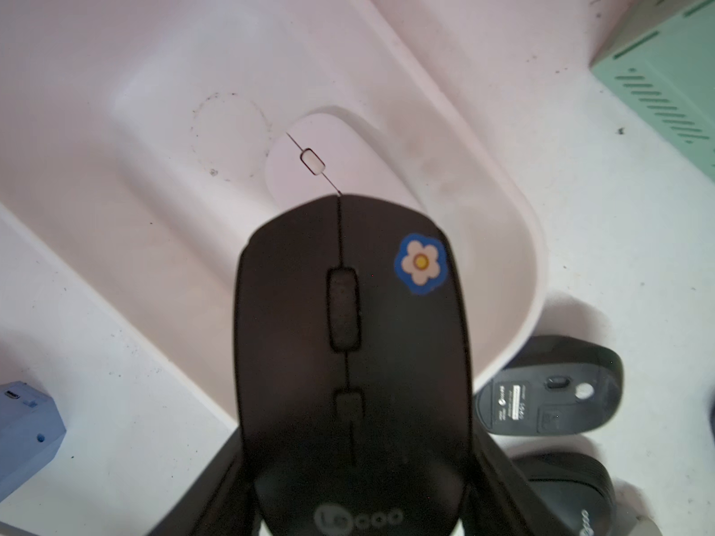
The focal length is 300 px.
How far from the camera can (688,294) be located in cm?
19.9

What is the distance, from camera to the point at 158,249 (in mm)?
182

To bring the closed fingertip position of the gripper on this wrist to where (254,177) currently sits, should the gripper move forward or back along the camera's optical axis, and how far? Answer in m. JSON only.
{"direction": "forward", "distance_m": 0.087}

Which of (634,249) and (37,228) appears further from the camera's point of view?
(634,249)

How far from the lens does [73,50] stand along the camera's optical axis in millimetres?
147

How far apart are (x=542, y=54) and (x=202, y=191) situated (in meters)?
0.218

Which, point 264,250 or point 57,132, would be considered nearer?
point 264,250

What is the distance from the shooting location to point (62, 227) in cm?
14.3

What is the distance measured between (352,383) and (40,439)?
256 millimetres

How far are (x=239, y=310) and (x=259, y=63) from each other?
16.1 cm

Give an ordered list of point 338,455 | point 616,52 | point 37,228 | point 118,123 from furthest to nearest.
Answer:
point 118,123 > point 616,52 > point 37,228 > point 338,455

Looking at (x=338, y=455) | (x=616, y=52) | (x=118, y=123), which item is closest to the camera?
(x=338, y=455)

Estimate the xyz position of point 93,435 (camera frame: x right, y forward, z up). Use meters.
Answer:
(-0.186, 0.214, -0.110)

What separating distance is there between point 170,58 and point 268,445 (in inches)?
7.99

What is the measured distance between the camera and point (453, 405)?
69 millimetres

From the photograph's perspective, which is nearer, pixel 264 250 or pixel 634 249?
pixel 264 250

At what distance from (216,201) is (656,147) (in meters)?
0.274

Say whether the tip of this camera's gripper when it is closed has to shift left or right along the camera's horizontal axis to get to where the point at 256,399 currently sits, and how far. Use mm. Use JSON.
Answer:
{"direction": "left", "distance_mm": 24}

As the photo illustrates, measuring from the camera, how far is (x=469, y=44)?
0.174 m

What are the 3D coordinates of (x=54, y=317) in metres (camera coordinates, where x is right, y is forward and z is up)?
(-0.200, 0.200, -0.030)

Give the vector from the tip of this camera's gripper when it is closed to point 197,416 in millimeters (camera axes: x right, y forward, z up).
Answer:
(-113, 117, -48)

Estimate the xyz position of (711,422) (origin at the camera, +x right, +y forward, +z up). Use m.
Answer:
(0.254, 0.213, -0.104)

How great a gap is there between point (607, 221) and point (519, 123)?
3.29 inches

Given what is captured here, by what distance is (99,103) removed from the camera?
0.171 metres

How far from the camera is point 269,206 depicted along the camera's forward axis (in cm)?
18.6

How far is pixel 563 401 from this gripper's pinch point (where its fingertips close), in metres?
0.150

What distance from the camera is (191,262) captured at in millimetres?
190
